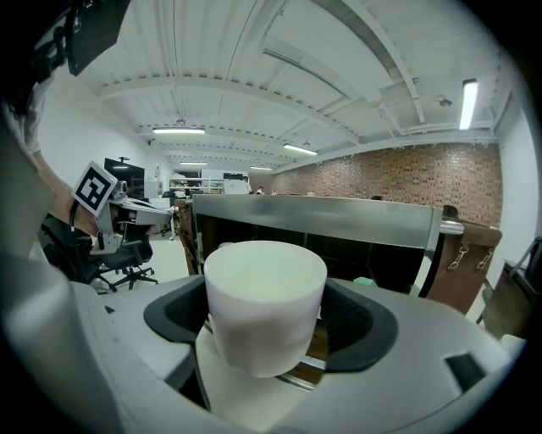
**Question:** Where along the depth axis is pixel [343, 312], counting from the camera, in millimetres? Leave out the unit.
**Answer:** 68

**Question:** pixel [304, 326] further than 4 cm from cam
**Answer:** Yes

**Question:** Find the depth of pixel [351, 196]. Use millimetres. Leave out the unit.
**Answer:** 3239

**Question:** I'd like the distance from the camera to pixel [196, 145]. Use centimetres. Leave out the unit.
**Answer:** 378

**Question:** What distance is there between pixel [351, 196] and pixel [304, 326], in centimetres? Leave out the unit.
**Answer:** 399

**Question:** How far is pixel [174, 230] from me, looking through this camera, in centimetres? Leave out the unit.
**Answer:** 282

